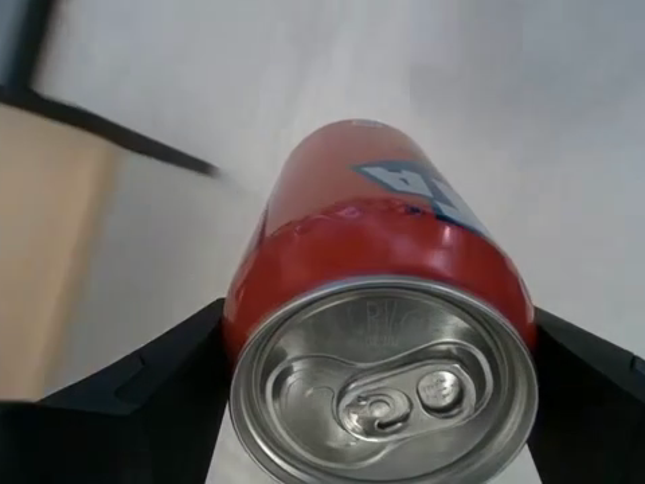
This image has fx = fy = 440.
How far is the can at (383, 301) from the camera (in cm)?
9.1
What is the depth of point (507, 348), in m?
0.086
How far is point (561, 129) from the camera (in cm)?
35.2
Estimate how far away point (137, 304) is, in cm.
40.7
